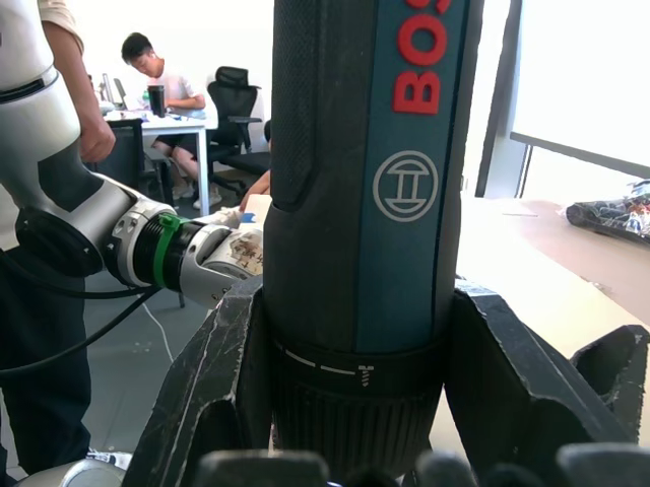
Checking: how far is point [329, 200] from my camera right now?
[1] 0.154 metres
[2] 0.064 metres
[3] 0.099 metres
[2] 0.064 metres

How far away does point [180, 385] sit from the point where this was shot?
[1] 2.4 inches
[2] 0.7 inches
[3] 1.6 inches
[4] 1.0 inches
[1] 2.4 inches

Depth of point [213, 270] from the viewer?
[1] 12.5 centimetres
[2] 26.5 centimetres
[2] 26.5 centimetres

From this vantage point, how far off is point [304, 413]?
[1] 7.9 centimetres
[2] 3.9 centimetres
[1] 7.9 centimetres

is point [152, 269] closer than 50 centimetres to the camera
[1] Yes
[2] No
[1] Yes

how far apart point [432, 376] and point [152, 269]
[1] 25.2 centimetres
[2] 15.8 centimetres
[1] 25.2 centimetres

